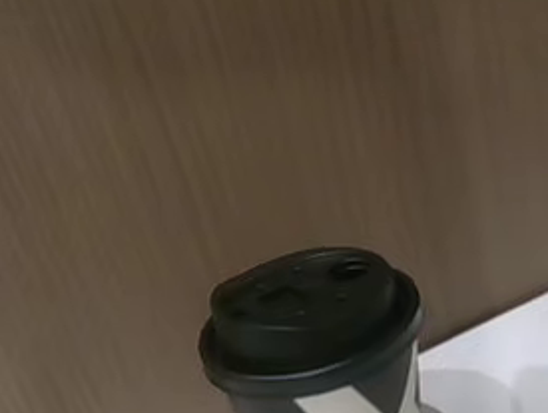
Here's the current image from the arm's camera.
(1) What depth does the camera see the point at column 154, row 38 at? (Unit: cm) Reply in plain English.
Solution: The estimated depth of the point at column 154, row 38 from the camera is 34.2 centimetres.
(2) I want to know how far the point at column 377, row 226 is from the point at column 208, row 38. (Unit: cm) Reply in plain English.
Solution: The point at column 377, row 226 and the point at column 208, row 38 sit about 12.1 centimetres from each other.
(3) Say whether the point at column 28, row 164 is located less than 50 centimetres from the camera that shot this. (Y/N)
Solution: Y
(4) How far do you reckon the point at column 266, row 234 is from the point at column 28, row 164? (Unit: cm) Reply in plain English.
Solution: The distance from the point at column 266, row 234 to the point at column 28, row 164 is 10.6 centimetres.
(5) Say which is nearer to the lens: the point at column 377, row 226 or the point at column 8, row 182. Reply in plain English.
Solution: Between the point at column 377, row 226 and the point at column 8, row 182, the one more in the foreground is the point at column 8, row 182.
